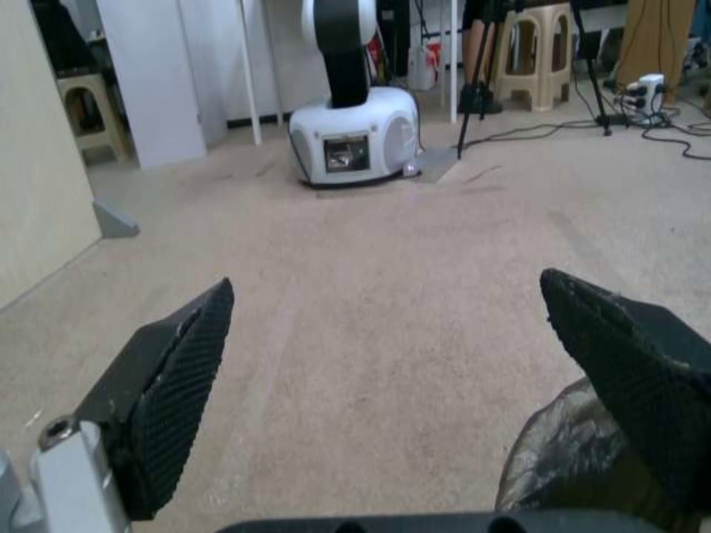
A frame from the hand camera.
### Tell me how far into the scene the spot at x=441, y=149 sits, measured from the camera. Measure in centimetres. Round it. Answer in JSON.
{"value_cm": 159}

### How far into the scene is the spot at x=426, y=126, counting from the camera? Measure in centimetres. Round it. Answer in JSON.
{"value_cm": 199}

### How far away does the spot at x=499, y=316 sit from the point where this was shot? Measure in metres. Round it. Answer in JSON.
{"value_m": 0.72}

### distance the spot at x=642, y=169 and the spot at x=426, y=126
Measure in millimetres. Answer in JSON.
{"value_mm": 1030}

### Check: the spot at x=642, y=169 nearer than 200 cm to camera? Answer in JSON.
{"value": true}

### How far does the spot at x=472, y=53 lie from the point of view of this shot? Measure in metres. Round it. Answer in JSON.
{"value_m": 2.04}

